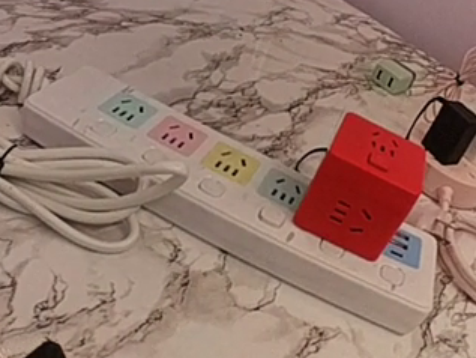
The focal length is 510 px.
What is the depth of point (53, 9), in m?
0.505
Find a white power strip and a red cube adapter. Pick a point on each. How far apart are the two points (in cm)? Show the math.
White power strip: pixel (236, 202), depth ≈ 31.0 cm
Red cube adapter: pixel (364, 191), depth ≈ 28.4 cm
Offset across the image ≈ 7.6 cm
Depth offset = 31.0 − 28.4 = 2.6 cm
Total distance = √(offset across the image² + depth offset²) = √(7.6² + 2.6²) = 8.0 cm
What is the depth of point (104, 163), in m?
0.294
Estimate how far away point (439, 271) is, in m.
0.362
